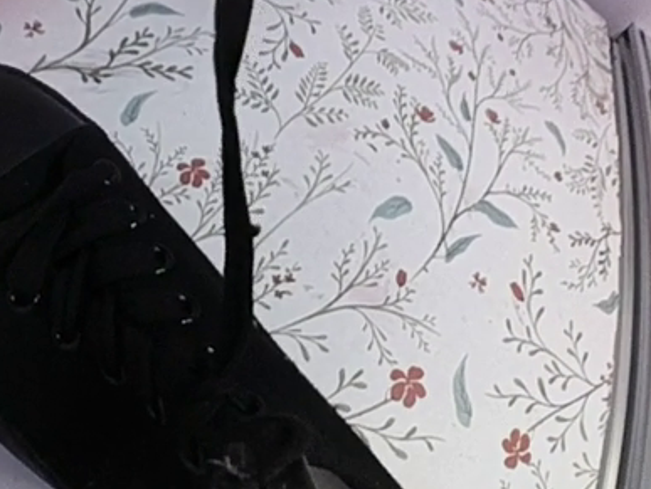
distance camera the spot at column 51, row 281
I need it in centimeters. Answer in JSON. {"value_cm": 14.0}
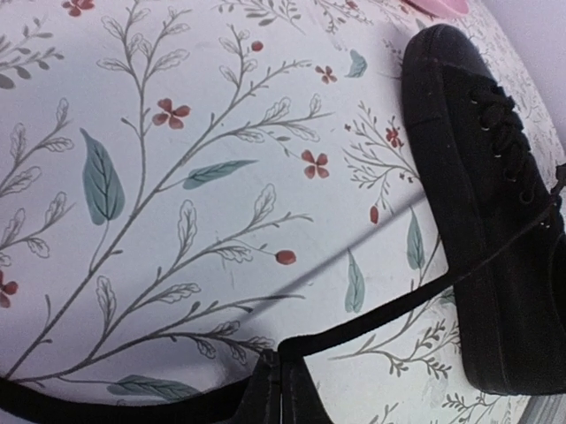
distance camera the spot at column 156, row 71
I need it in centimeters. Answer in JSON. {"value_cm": 10.6}
